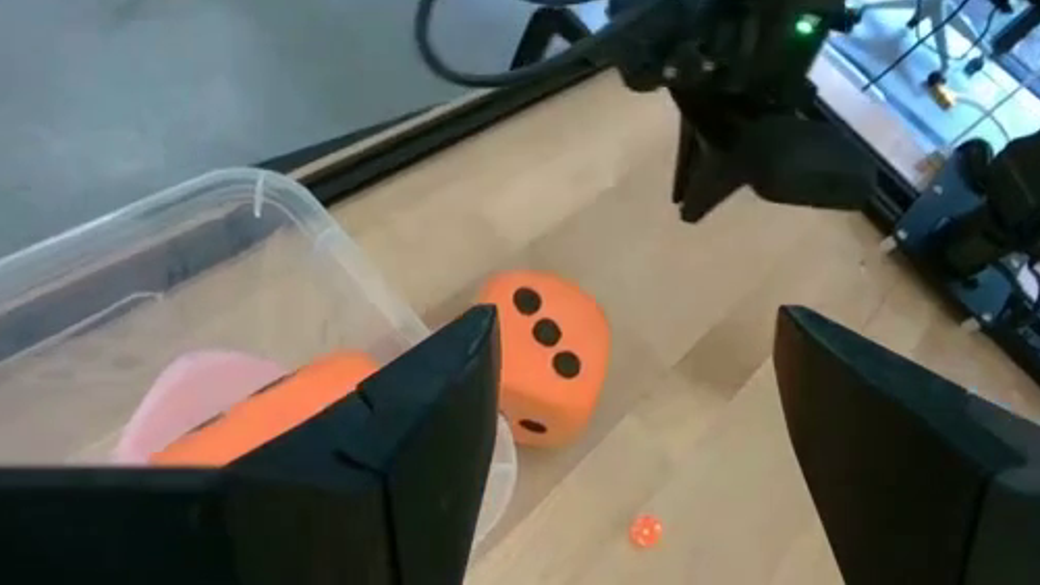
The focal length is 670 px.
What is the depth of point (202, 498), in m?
0.036
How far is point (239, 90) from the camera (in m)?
1.480
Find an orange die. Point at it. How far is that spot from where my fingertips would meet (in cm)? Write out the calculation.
Where the fingertips would meet: at (630, 336), depth ≈ 11.0 cm
Orange die: at (551, 316), depth ≈ 39.1 cm
Ahead = object depth - fingertip depth = 39.1 - 11.0 = 28.1 cm
Right of the fingertips ≈ -2.0 cm
Down from the fingertips ≈ 3.7 cm
Total distance = √(ahead² + right² + down²) = √(28.1² + (-2.0)² + 3.7²) = 28.4 cm
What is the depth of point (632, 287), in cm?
52.5
